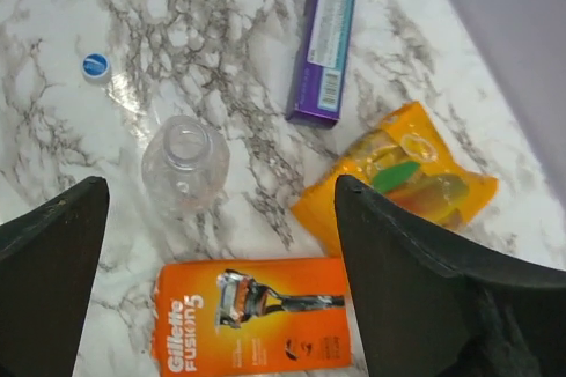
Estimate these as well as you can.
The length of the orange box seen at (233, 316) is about 18 cm.
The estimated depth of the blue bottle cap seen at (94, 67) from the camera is 47 cm.
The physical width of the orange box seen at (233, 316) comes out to 10 cm.
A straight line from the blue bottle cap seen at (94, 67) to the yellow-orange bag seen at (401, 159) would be 32 cm long.
